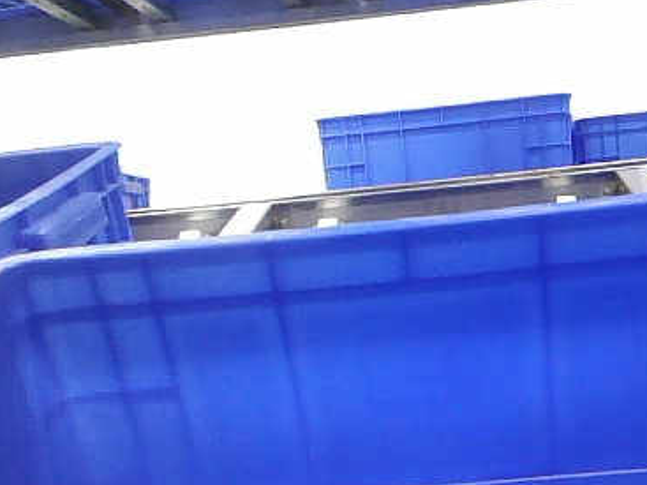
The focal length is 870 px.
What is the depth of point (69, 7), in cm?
185.1
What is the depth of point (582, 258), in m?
0.444
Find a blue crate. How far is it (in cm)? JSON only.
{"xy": [522, 133], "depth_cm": 149.8}
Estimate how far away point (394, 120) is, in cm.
150.0
